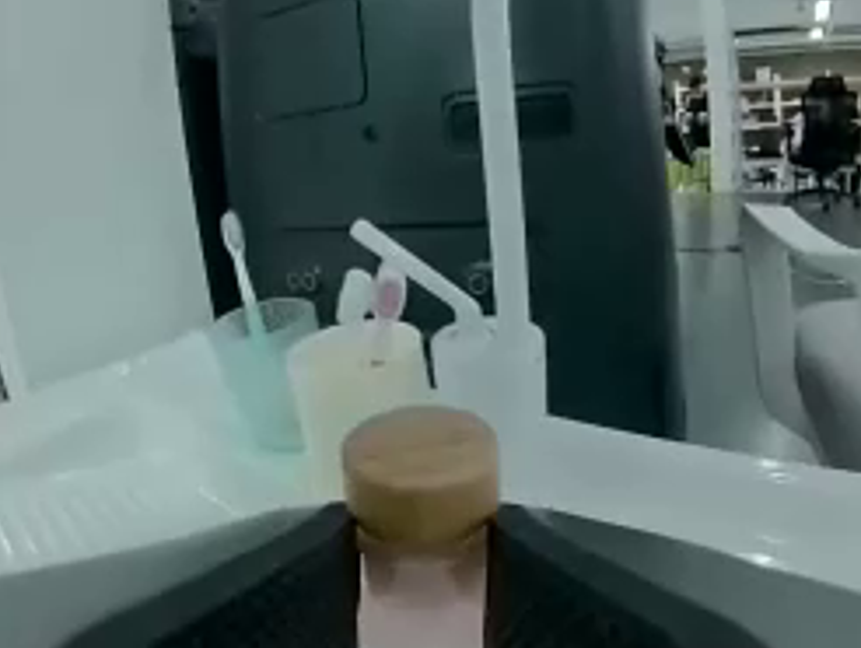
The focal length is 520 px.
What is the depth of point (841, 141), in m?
4.045
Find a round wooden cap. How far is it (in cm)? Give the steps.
Location: (421, 474)
Edge pixels: (344, 476), (498, 476)
Span in the image = 498 - 344 = 154 px
True span ≈ 3.1 cm
Depth = focal length × true span / span in the image = 520 × 3.1 / 154 = 10.5 cm
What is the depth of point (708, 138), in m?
5.118
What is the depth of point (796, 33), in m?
4.470
